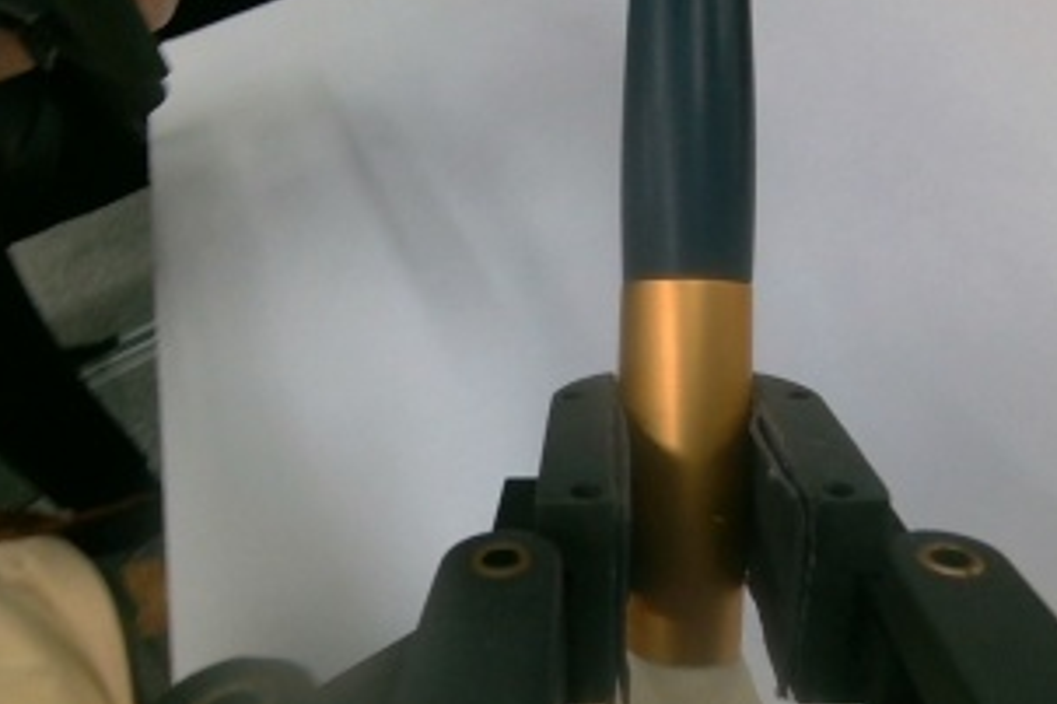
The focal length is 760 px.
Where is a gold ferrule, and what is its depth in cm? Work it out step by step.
Location: (687, 316)
Edges: (686, 281), (686, 663)
Span in the image = 663 − 281 = 382 px
True span ≈ 4.1 cm
Depth = focal length × true span ÷ span in the image = 760 × 4.1 ÷ 382 = 8.2 cm
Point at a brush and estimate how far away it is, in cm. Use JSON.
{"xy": [680, 85], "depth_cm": 7.9}
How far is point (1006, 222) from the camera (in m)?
0.235
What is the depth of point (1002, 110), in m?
0.263
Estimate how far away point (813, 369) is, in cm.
21.9
